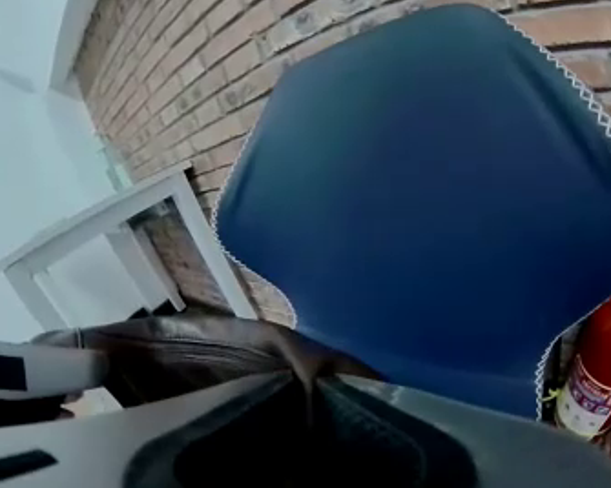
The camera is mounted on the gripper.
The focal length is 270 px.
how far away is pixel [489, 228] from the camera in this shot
approximately 8.1 inches
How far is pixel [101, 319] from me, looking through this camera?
approximately 49.6 inches
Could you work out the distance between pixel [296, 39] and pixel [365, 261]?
approximately 16.1 inches
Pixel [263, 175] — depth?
approximately 13.6 inches
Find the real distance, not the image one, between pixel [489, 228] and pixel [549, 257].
approximately 2.1 inches
